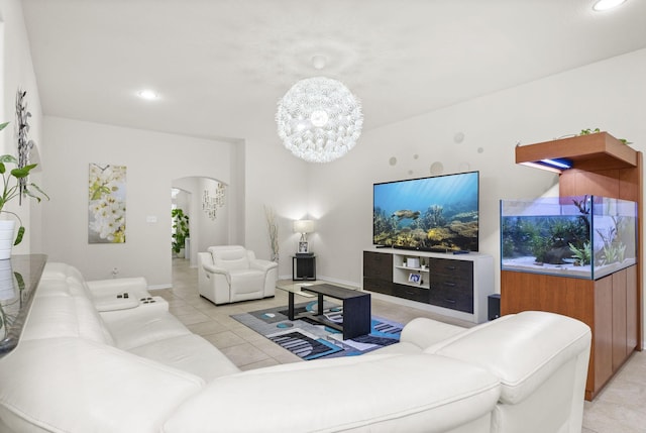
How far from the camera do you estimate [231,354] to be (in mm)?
3299

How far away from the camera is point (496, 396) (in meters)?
0.90

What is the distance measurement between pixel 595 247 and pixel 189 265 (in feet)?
31.2

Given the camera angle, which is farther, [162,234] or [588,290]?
[162,234]

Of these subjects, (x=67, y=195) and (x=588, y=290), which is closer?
(x=588, y=290)

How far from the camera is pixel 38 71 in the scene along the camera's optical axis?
12.8ft

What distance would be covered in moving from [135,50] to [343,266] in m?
4.85

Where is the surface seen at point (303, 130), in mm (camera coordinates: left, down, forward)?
(199, -867, 3627)

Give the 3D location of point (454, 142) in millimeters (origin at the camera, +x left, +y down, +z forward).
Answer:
(-1856, -1038, 5055)

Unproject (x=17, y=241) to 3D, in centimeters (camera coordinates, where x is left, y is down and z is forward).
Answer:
(155, 13, 182)

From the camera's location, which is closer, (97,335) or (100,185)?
(97,335)

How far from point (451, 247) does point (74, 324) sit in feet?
14.4

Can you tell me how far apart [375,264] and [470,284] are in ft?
5.25

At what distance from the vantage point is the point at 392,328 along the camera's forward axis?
4.13 meters

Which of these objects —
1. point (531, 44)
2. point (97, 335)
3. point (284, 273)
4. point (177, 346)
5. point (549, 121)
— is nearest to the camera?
point (97, 335)

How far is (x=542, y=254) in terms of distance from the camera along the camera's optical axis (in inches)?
104

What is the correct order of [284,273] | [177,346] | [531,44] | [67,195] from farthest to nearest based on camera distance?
[284,273] → [67,195] → [531,44] → [177,346]

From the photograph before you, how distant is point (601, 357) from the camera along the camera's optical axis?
2531mm

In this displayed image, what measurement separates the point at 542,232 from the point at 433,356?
2124 millimetres

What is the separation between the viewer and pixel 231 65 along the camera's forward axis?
3768 mm

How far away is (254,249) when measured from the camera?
7121 mm

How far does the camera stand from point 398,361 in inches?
35.2

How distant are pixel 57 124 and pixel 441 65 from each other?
575 cm
